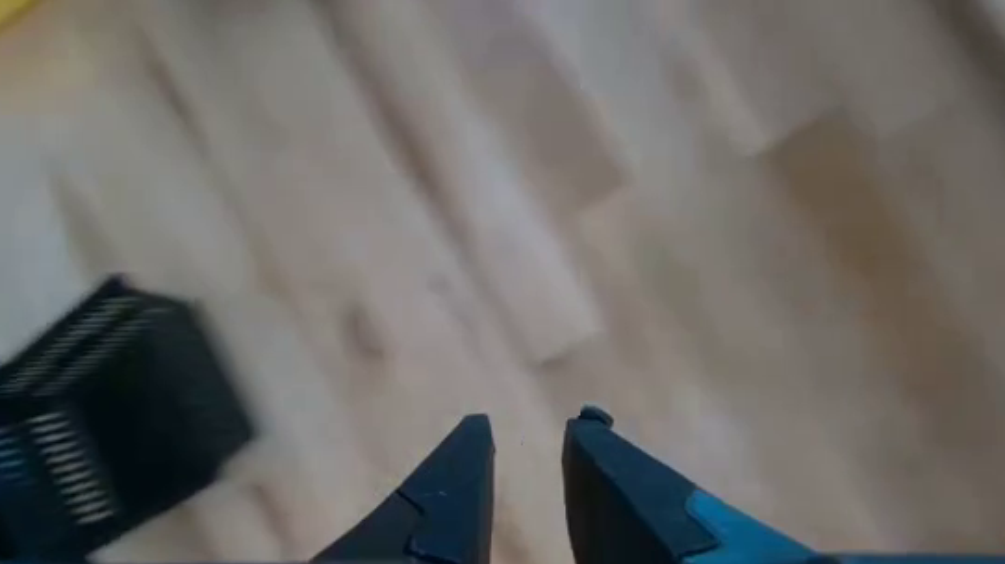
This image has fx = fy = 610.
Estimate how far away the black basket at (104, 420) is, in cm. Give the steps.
Actual span ≈ 11.2 cm
Edge pixels: (38, 340), (142, 520)
Apparent span = sqrt((142 - 38)^2 + (520 - 340)^2) = 208 px
Depth = focal length * actual span / apparent span = 610 * 11.2 / 208 = 32.8 cm
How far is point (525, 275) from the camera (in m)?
0.281
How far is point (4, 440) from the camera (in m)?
0.338
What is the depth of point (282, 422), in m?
0.330
